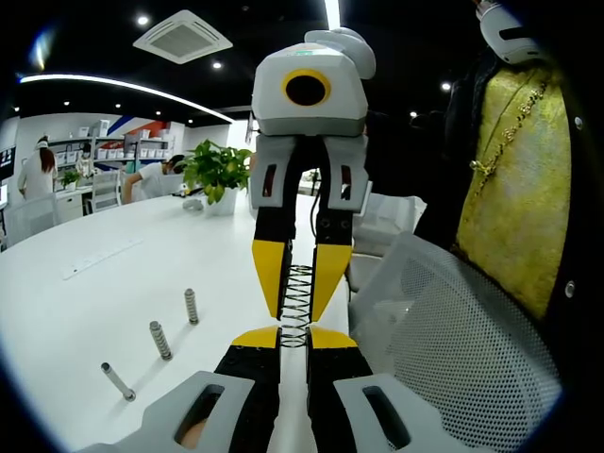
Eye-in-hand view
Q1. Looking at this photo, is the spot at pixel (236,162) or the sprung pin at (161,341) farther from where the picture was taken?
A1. The spot at pixel (236,162) lies farther out.

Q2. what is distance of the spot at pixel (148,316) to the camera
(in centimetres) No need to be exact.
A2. Depth: 22 centimetres.

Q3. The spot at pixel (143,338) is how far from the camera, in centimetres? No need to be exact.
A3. Its depth is about 18 centimetres.

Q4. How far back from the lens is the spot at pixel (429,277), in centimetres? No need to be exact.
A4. Estimated at 22 centimetres.

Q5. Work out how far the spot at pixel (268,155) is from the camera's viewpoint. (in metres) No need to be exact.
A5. The camera is 0.14 metres from the spot at pixel (268,155).

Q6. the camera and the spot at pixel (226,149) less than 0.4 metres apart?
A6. No

